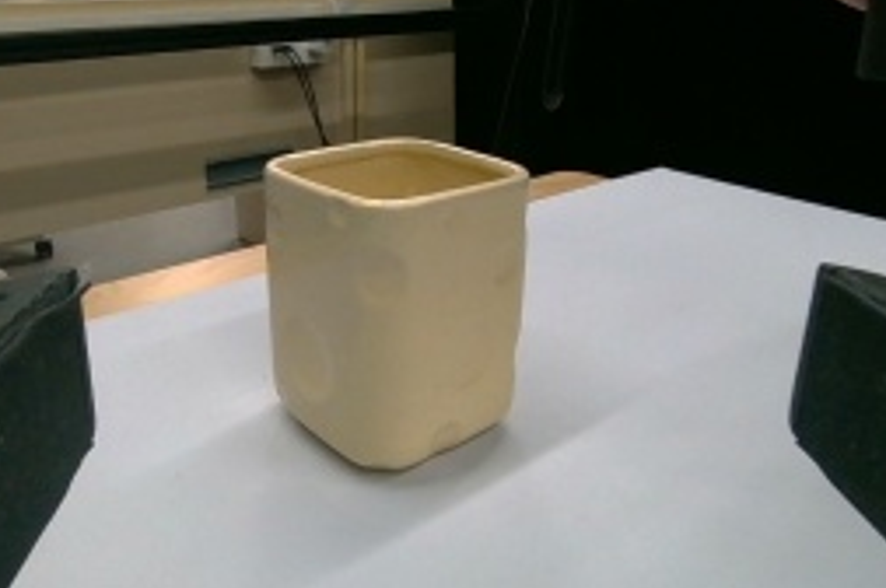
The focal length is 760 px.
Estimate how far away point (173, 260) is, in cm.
213.2
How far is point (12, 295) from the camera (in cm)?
8.8
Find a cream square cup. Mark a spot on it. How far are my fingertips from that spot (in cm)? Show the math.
Where the fingertips would meet: at (422, 302), depth ≈ 11.4 cm
Cream square cup: at (397, 211), depth ≈ 24.4 cm
Ahead = object depth - fingertip depth = 24.4 - 11.4 = 13.0 cm
Right of the fingertips ≈ 0.3 cm
Down from the fingertips ≈ -2.0 cm
Total distance = √(ahead² + right² + down²) = √(13.0² + 0.3² + (-2.0)²) = 13.2 cm
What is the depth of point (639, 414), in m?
0.325
